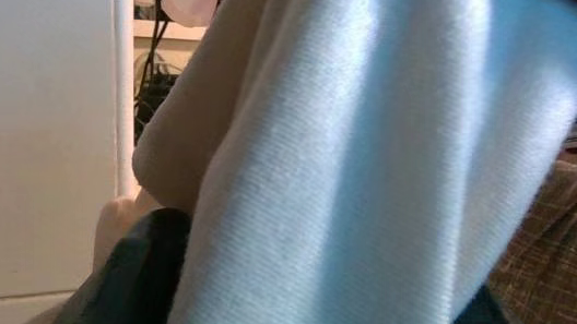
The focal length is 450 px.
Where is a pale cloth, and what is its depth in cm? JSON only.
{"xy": [315, 198], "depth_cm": 5.6}
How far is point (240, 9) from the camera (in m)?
0.078
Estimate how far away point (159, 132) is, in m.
0.092
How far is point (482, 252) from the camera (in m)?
0.061
